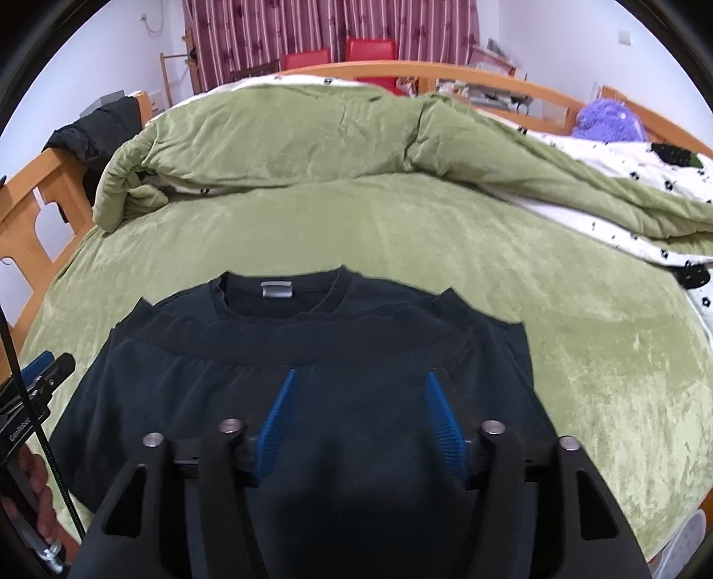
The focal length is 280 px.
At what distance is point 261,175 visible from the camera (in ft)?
1.704

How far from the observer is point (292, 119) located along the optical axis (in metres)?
0.524

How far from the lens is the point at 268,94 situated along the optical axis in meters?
0.530

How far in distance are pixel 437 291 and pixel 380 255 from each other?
0.092m

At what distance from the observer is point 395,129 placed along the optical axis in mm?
491

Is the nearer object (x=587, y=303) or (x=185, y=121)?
(x=587, y=303)

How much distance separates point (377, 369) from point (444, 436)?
0.531 feet

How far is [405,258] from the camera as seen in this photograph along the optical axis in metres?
0.356

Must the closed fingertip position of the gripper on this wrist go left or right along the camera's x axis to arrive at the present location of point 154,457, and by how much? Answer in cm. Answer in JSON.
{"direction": "left", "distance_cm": 6.1}

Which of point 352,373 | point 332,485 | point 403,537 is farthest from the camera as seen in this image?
point 352,373

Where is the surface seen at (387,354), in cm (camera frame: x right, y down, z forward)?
(2.4, 4.7, 25.3)

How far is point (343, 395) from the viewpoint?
0.757 ft

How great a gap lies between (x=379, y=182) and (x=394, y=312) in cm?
32.7

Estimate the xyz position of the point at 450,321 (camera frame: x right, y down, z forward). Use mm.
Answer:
(91, 18, 272)

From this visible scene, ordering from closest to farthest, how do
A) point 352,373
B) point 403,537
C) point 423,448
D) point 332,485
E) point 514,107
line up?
1. point 403,537
2. point 332,485
3. point 423,448
4. point 352,373
5. point 514,107

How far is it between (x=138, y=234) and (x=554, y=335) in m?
0.827

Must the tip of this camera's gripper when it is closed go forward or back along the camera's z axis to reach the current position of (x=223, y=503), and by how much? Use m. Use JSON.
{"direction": "back", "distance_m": 0.085}

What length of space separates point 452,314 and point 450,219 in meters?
0.209

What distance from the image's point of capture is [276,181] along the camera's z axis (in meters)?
0.525

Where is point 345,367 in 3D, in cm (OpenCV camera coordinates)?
(-1.6, 5.9, 24.9)

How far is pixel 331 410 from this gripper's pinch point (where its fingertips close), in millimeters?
111

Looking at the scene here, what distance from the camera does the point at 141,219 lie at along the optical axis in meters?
0.547

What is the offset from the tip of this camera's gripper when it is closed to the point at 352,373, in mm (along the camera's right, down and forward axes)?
(-10, 27, 115)

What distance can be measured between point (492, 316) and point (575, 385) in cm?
12.5

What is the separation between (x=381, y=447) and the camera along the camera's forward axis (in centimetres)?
19.5

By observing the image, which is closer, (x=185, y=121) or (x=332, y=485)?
(x=332, y=485)

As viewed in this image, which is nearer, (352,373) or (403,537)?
(403,537)
